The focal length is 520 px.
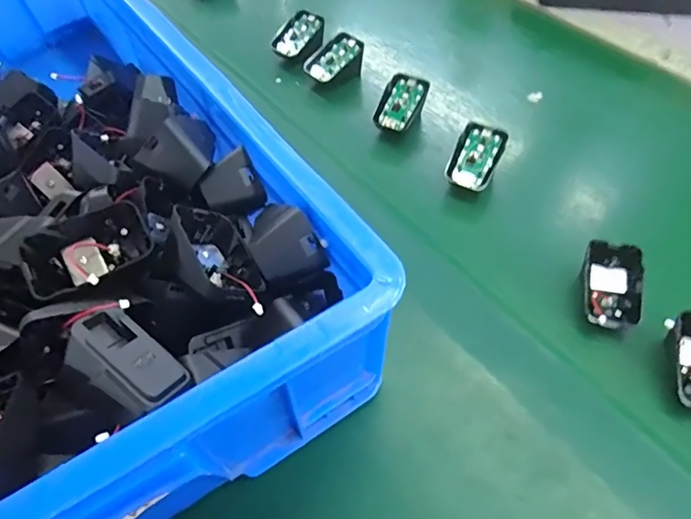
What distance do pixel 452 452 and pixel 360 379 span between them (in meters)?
0.082

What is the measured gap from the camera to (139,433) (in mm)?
237

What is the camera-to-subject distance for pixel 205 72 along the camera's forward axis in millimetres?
394

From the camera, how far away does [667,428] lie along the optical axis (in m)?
0.394

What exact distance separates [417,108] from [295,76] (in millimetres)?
169

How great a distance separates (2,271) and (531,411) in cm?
37.0

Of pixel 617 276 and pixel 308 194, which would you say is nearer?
pixel 308 194

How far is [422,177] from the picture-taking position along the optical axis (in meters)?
0.563

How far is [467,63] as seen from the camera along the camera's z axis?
33.86 inches

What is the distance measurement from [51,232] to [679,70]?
2.233 ft

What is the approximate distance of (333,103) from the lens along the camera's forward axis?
0.622 metres

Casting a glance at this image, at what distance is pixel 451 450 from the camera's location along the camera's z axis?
368 millimetres

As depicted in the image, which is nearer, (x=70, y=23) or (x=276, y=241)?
(x=276, y=241)

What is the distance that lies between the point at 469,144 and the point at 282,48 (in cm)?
28.7

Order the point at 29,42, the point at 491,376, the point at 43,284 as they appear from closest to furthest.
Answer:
the point at 43,284 < the point at 491,376 < the point at 29,42

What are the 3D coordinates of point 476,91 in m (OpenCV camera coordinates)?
(0.221, -0.282, 0.877)

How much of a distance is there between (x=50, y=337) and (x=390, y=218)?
35.1 centimetres

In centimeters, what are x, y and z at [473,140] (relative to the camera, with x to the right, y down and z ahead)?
(12.7, -11.8, 52.0)

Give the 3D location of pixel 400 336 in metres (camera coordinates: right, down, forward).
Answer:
(0.043, 0.060, 0.409)

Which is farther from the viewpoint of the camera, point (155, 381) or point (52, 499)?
point (155, 381)

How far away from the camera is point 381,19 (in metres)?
2.030

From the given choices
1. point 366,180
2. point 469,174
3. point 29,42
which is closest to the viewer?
point 469,174

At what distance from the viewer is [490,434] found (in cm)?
37.2
